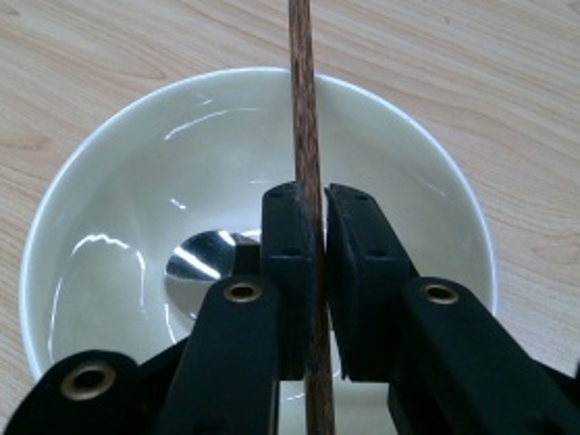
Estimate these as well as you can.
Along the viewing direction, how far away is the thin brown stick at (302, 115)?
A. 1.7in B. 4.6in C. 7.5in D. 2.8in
B. 4.6in
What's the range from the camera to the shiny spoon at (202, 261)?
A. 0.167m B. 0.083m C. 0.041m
A. 0.167m
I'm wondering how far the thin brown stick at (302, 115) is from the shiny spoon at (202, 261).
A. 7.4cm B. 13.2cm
A. 7.4cm
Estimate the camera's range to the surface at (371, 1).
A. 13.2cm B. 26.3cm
B. 26.3cm
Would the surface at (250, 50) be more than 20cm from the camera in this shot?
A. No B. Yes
B. Yes
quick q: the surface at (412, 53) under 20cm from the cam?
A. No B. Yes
A. No
